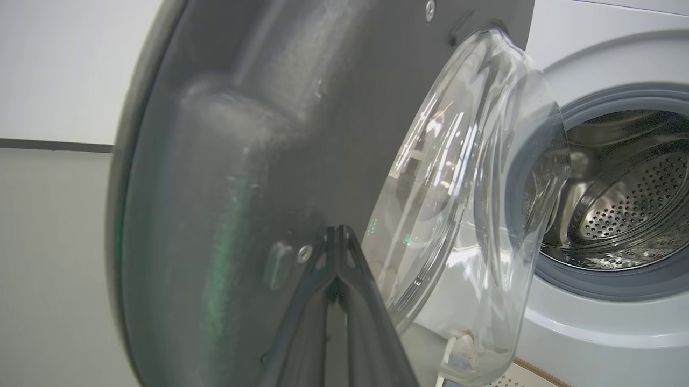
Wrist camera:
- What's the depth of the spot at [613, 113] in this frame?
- around 335 millimeters
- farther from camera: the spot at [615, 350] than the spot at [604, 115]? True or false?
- true
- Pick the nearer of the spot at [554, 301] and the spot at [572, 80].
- the spot at [572, 80]
